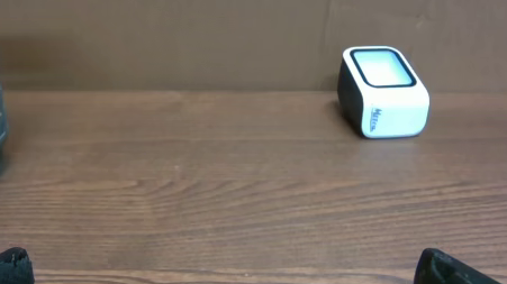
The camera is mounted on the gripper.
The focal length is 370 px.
<question>How wide must the gripper open to fit around the small white scanner?</question>
<answer>4.6 in</answer>
<question>What's the camera's distance to the small white scanner?</question>
<answer>18.0 in</answer>
